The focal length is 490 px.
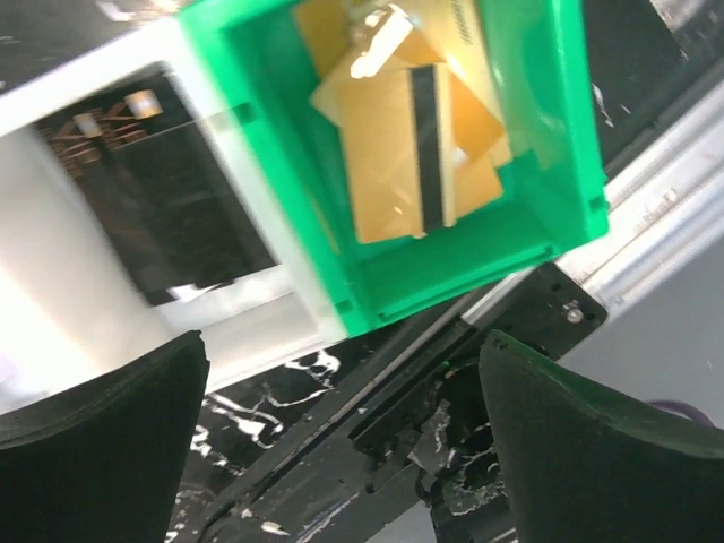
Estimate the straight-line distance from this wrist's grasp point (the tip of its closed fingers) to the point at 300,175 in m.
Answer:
0.068

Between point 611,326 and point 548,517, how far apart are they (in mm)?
285

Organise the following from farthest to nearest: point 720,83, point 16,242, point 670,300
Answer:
point 670,300, point 720,83, point 16,242

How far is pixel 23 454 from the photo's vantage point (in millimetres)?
64

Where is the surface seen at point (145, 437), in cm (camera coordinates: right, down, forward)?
(-4.6, 3.5, 10.2)

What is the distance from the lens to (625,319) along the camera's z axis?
0.346 m

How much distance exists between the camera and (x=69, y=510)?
0.074 m

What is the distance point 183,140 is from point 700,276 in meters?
0.336

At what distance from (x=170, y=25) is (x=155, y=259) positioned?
0.141 meters

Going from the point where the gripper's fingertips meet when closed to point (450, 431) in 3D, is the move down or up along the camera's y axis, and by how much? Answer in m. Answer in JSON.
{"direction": "down", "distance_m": 0.077}

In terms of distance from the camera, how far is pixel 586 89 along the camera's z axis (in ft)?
0.579

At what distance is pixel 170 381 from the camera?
11.6 cm

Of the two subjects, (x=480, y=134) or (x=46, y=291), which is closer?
(x=46, y=291)

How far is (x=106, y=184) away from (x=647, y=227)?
31.2 cm

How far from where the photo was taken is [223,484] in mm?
384

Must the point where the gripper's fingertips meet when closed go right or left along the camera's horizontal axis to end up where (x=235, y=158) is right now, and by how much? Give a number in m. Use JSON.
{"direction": "left", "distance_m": 0.038}

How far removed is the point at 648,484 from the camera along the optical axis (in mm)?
67

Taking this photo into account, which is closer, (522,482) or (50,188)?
(522,482)

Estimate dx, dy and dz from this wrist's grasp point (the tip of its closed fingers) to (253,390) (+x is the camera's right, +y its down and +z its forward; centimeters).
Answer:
(-6.9, 6.2, 18.7)

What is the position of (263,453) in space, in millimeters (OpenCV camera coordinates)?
(-76, 139, 372)

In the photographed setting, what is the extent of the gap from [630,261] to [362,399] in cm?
20.4

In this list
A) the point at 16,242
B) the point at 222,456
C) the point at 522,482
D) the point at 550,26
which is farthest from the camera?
the point at 222,456

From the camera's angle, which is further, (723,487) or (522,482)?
(522,482)

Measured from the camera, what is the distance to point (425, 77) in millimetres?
228

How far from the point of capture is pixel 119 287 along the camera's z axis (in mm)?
261

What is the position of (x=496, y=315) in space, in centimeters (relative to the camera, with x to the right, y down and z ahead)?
(8.9, 2.9, 32.9)

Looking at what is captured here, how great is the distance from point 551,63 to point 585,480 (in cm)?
14.7
